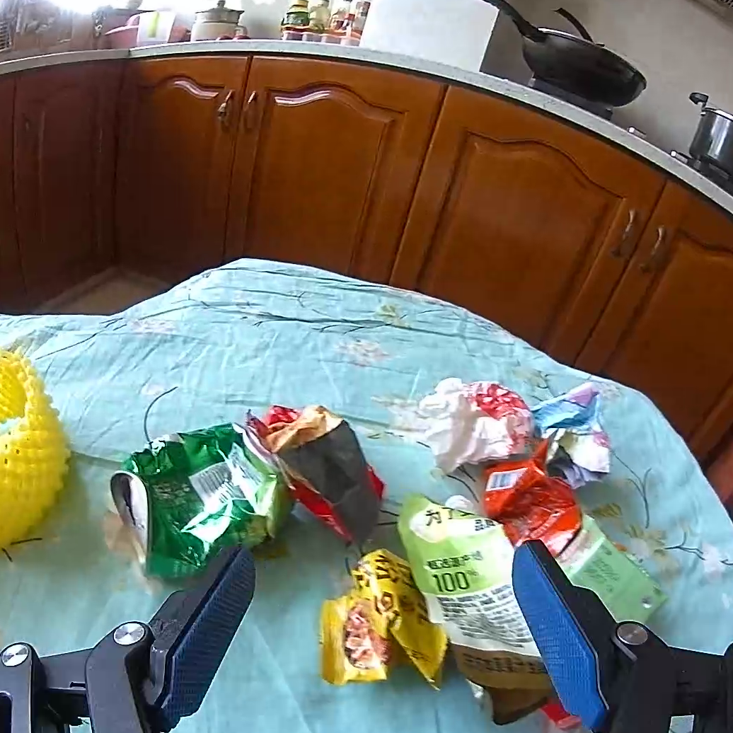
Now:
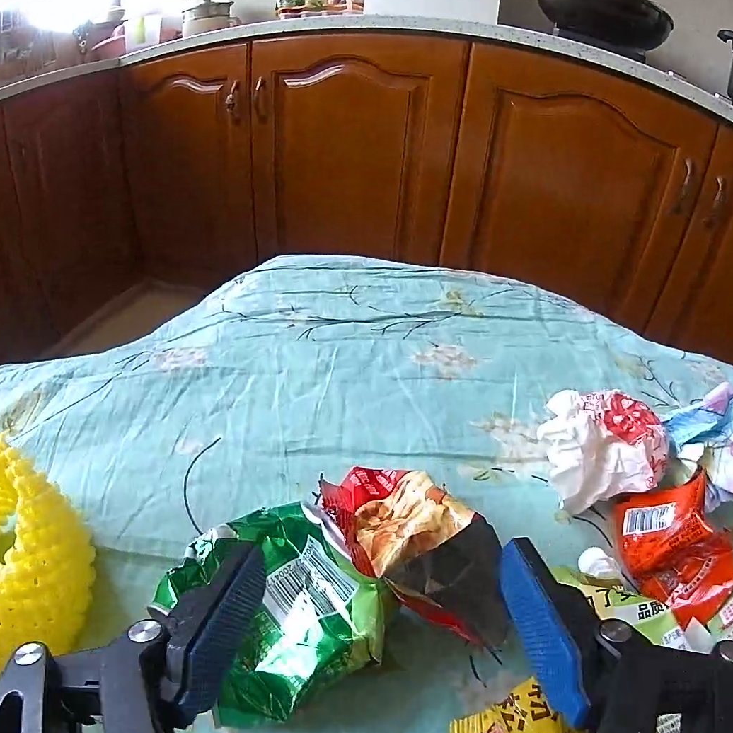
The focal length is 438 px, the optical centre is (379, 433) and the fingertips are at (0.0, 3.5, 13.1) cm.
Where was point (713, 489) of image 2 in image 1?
[576, 469]
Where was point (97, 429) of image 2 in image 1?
[80, 369]
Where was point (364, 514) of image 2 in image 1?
[275, 427]
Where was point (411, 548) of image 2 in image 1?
[297, 438]
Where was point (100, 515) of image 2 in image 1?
[76, 431]
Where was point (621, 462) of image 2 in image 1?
[485, 431]
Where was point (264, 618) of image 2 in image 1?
[193, 498]
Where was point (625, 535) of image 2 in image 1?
[488, 491]
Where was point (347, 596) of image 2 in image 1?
[255, 487]
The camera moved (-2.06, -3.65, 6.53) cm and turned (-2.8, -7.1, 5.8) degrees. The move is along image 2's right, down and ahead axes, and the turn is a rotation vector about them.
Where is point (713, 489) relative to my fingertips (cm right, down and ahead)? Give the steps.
In image 1: (576, 469)
Lens distortion: too large to triangulate
Estimated depth ≈ 19.8 cm
Right of the camera ≈ 19.4 cm
Down from the camera ≈ 3.3 cm
Offset = (right, down, depth) − fingertips = (19.4, 3.3, 19.8) − (0.0, 3.5, 13.1) = (19.4, -0.2, 6.7) cm
Between the fingers? no
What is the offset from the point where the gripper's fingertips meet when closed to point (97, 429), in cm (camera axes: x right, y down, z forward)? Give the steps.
In image 1: (80, 369)
Lens distortion: too large to triangulate
Estimated depth ≈ 22.1 cm
Right of the camera ≈ -16.7 cm
Down from the camera ≈ -0.2 cm
Offset = (right, down, depth) − fingertips = (-16.7, -0.2, 22.1) − (0.0, 3.5, 13.1) = (-16.7, -3.7, 9.0) cm
Between the fingers? no
